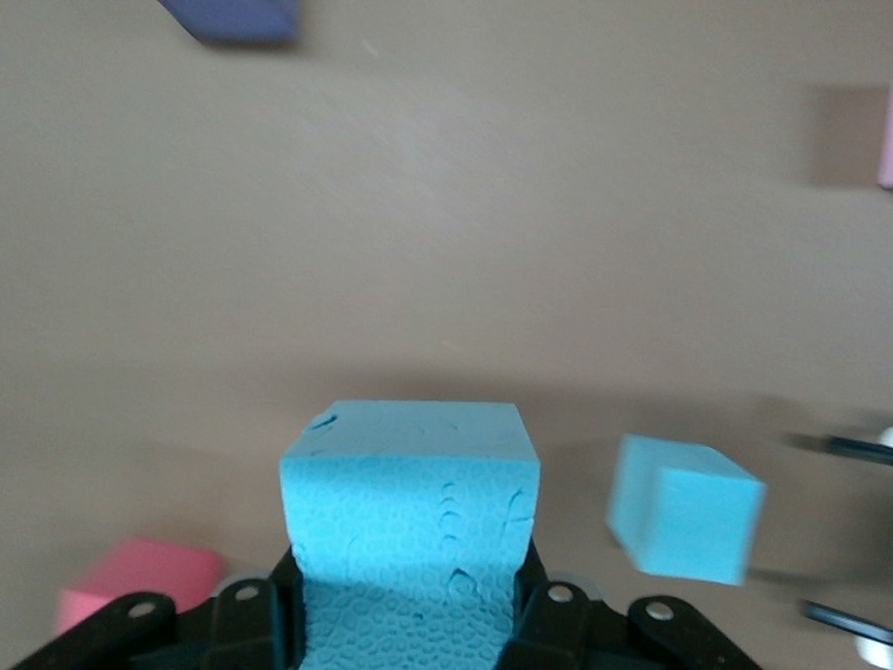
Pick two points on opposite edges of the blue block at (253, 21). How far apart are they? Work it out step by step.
True span: about 6.0 cm
Edge pixels: (179, 21), (296, 21)
Span in pixels = 296 - 179 = 117 px
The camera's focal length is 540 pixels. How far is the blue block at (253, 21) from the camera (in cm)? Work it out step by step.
Depth = focal length * true span / span in pixels = 540 * 6.0 / 117 = 27.7 cm
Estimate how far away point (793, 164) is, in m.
0.328
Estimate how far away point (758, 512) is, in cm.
36.2
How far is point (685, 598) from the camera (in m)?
0.369
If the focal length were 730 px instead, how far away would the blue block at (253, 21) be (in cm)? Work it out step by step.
Depth = focal length * true span / span in pixels = 730 * 6.0 / 117 = 37.4 cm
